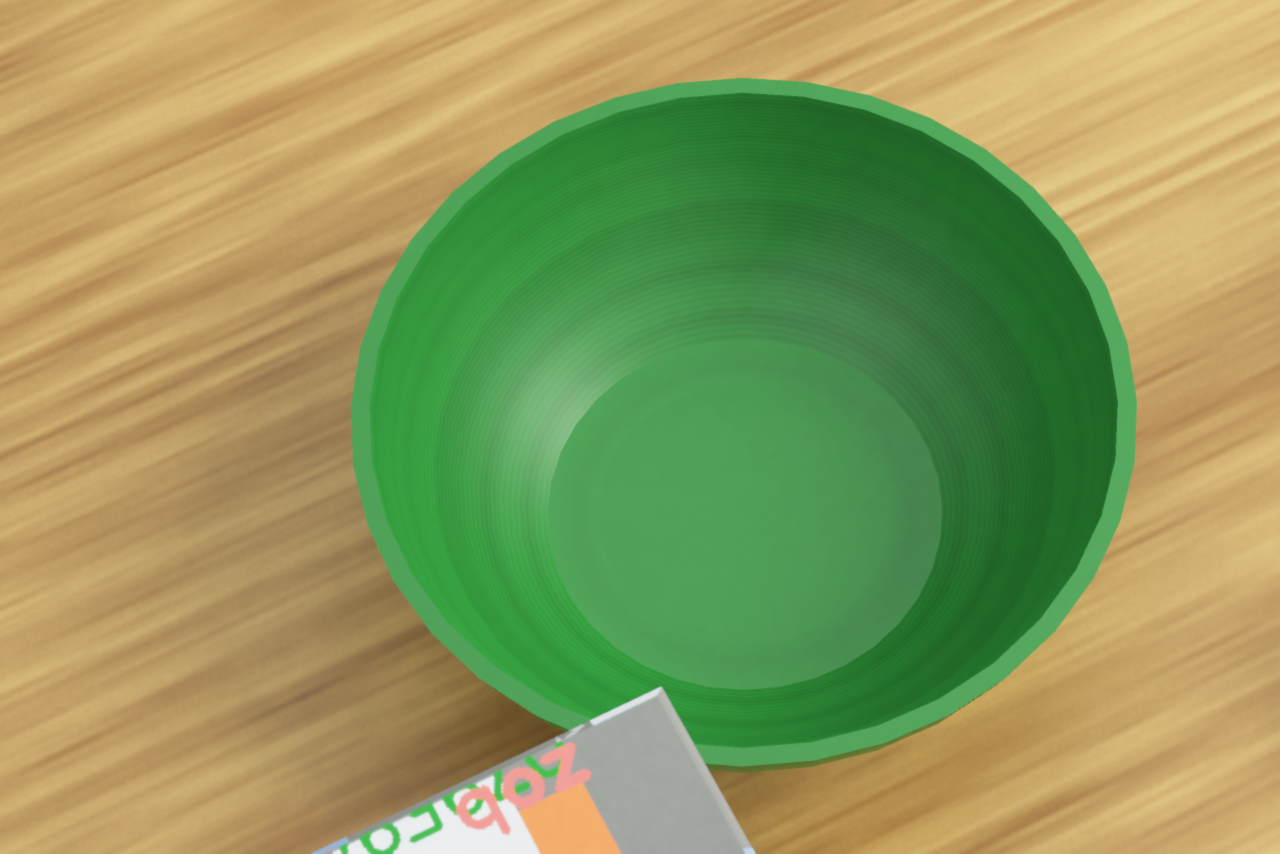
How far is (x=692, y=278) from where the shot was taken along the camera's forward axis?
60.0cm

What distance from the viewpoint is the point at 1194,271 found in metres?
0.611

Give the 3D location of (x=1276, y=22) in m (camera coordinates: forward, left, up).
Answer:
(0.636, -0.115, 0.073)

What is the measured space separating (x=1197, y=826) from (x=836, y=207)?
12.0 centimetres

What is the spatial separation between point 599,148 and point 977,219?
6.4 centimetres

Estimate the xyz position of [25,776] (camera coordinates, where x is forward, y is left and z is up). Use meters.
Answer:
(0.573, 0.100, -0.057)

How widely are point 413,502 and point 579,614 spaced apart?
0.116 ft

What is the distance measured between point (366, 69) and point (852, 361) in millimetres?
109

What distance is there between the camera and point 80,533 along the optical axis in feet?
1.949

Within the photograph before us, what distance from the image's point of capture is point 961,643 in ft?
1.841

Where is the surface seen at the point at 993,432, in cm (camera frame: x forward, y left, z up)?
(58.3, -5.9, -0.1)

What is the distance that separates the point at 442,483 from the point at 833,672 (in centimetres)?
7.1

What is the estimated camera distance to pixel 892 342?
1.955 feet

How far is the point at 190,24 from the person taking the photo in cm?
64.4

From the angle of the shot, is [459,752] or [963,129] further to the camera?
[963,129]

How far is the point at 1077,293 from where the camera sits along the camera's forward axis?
0.565m

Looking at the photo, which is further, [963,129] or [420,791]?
[963,129]

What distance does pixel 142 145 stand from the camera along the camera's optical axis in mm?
632

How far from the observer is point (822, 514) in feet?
1.923

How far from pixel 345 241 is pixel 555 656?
97 mm
